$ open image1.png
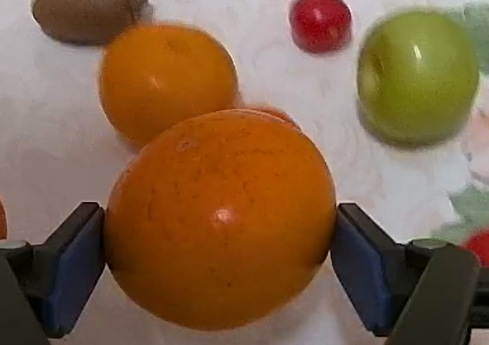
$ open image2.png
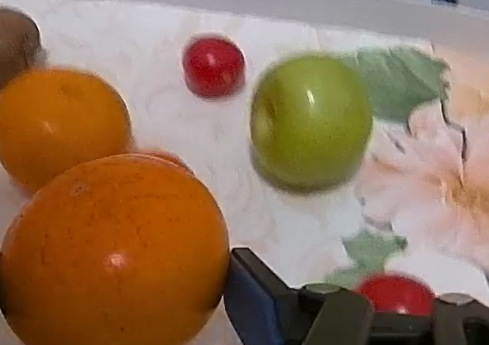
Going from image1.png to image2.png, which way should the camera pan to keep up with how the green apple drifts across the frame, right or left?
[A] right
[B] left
[B]
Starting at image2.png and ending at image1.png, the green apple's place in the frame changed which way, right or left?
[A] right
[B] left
[A]
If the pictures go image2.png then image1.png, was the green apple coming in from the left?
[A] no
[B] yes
[B]
